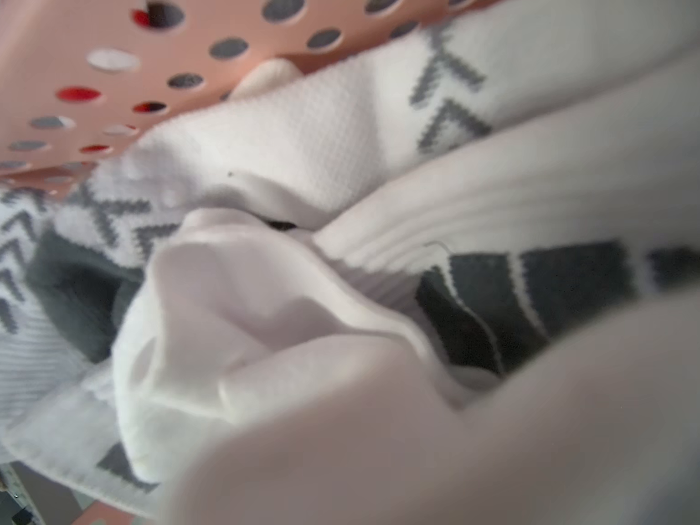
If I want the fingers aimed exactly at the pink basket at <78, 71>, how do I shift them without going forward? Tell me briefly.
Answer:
5.1 cm left and 9.3 cm up should do it.
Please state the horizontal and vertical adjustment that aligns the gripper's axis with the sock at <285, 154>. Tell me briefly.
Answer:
Go 1.2 cm left and 7.8 cm up.
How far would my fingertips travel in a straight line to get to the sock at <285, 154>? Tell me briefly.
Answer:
7.9 cm in a straight line.
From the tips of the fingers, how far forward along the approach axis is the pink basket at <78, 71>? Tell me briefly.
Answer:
0.7 cm ahead.
